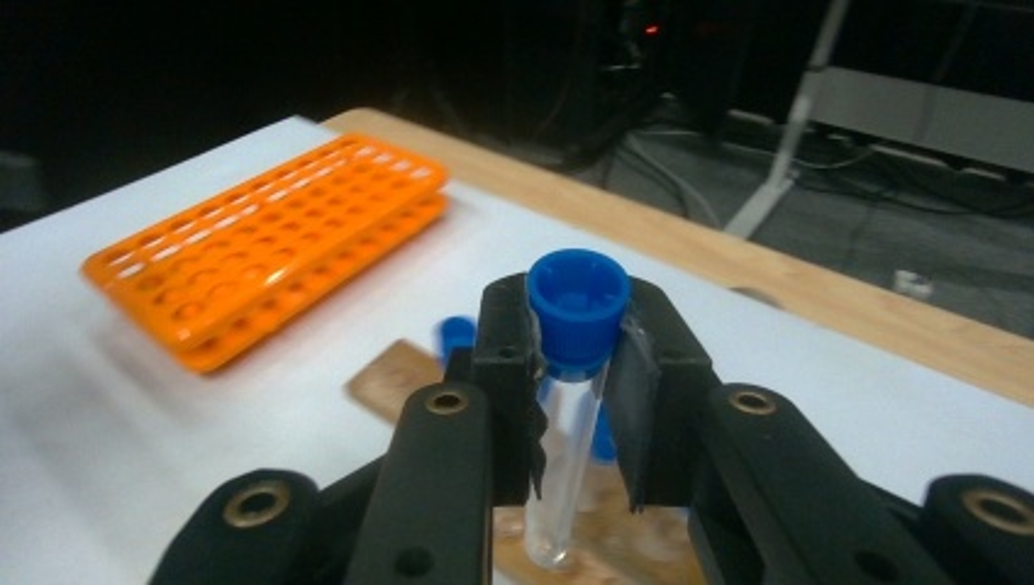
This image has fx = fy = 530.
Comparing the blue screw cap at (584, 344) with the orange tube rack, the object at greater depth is the orange tube rack.
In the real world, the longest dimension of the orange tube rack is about 240 millimeters.
